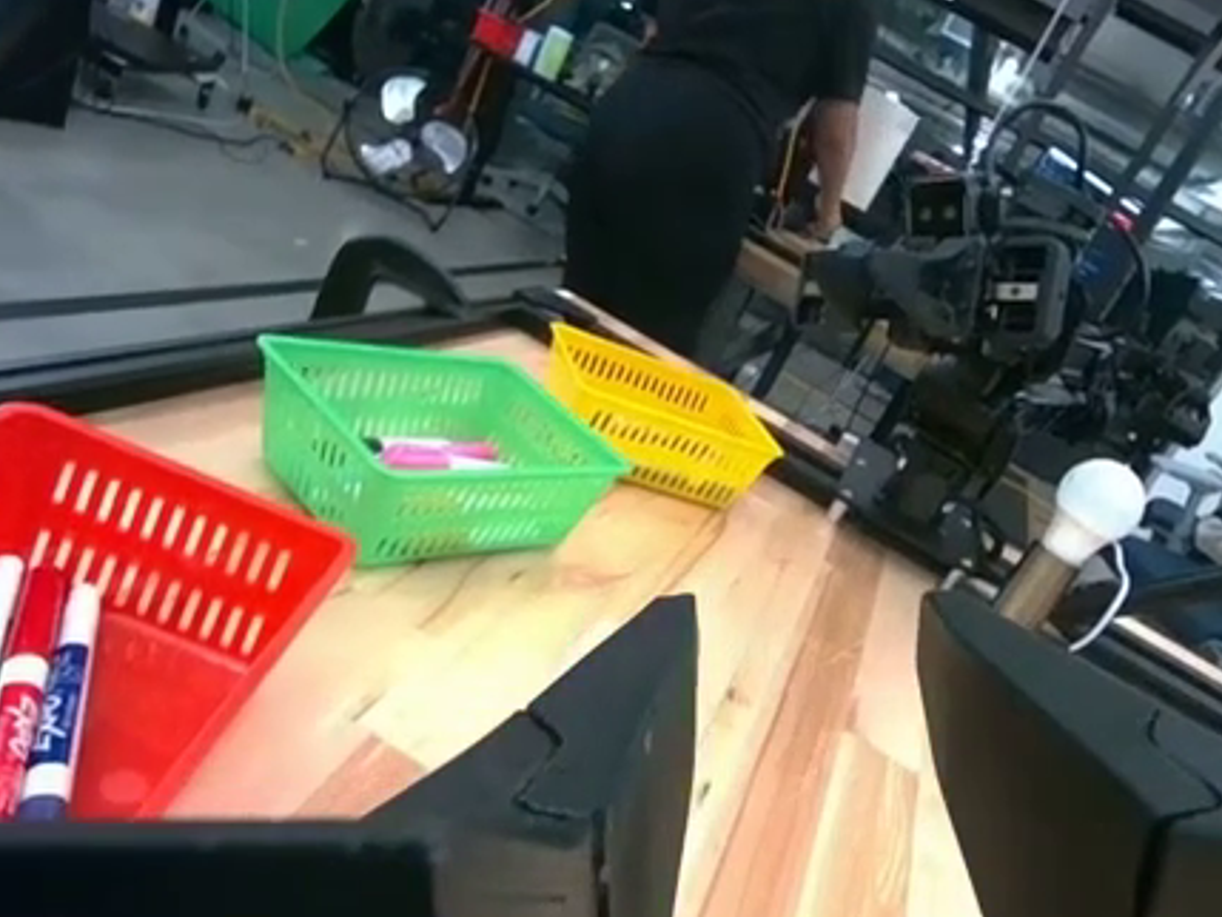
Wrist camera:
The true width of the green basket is 16.2 centimetres.
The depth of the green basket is 51.8 centimetres.
